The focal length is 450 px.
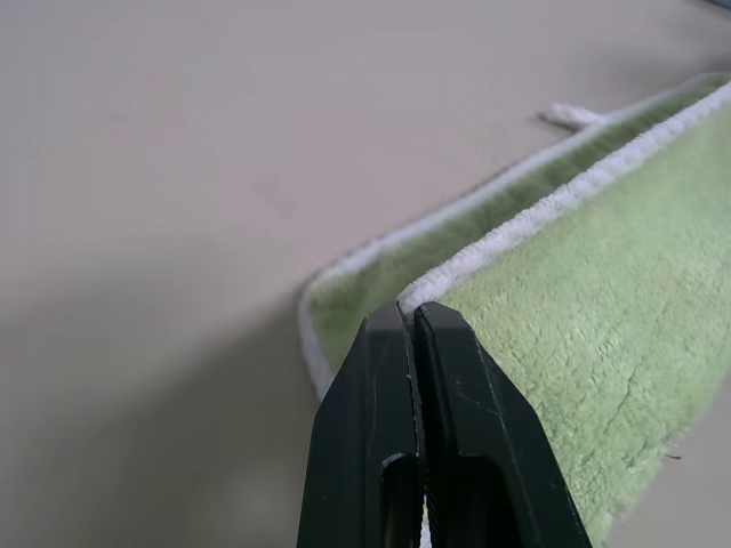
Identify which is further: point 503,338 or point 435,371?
point 503,338

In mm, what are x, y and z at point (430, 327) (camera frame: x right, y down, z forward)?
(11, 9, 80)

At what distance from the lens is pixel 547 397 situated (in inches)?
4.43

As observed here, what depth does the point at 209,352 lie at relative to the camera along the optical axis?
150mm

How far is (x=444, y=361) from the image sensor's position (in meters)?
0.07

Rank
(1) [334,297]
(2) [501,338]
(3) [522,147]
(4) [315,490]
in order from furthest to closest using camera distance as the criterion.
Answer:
(3) [522,147]
(1) [334,297]
(2) [501,338]
(4) [315,490]

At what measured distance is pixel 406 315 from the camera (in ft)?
0.30

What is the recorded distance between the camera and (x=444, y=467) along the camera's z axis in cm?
6.0

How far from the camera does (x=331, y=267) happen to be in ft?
0.57

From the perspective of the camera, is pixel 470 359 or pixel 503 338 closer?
pixel 470 359

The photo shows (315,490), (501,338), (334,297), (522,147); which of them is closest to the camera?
(315,490)

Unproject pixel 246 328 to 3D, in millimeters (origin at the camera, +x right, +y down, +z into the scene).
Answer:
(-42, 18, 157)

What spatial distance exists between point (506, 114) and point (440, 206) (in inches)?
3.83

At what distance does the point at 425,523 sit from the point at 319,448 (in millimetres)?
34

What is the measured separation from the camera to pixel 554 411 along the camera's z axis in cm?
11.1

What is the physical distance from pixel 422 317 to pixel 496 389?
2.2 centimetres

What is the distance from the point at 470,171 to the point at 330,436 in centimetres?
18.9

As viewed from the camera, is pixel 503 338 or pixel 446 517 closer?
pixel 446 517

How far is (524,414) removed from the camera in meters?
0.07

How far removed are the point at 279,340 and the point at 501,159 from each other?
0.15 metres

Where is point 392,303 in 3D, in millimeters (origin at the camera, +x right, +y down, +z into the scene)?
(5, 6, 95)

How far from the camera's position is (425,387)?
72 mm

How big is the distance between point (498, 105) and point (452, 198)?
9.4cm
